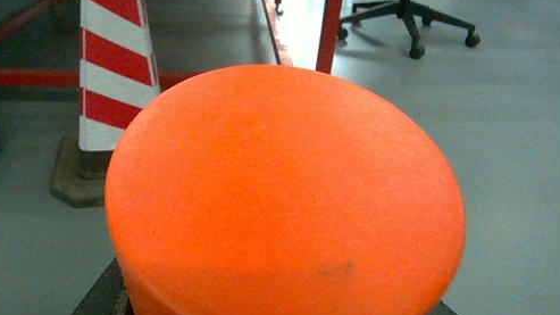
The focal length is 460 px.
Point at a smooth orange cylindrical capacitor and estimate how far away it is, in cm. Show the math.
Position in the image: (284, 230)
Edges: (113, 243), (465, 243)
Size in the image = 465 − 113 = 352 px
Real size ≈ 4.7 cm
Depth = focal length × real size ÷ size in the image = 460 × 4.7 ÷ 352 = 6.1 cm
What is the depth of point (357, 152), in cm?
6.4
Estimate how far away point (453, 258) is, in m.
0.061
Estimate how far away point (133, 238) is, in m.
0.061
